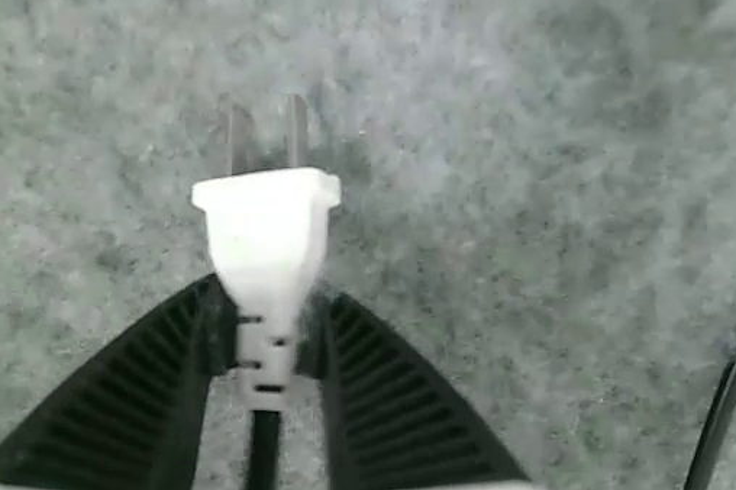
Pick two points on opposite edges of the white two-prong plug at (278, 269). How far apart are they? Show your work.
True span: about 3.8 cm
Edges: (263, 171), (294, 373)
Span in the image = sqrt((294 - 263)^2 + (373 - 171)^2) = 204 px
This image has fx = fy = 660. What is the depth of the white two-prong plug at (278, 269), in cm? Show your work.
Depth = focal length * true span / span in the image = 660 * 3.8 / 204 = 12.3 cm
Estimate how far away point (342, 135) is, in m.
0.128
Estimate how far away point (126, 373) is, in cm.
10.0
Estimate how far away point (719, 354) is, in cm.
16.0
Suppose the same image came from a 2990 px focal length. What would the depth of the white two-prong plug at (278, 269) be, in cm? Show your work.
Depth = focal length * true span / span in the image = 2990 * 3.8 / 204 = 55.7 cm
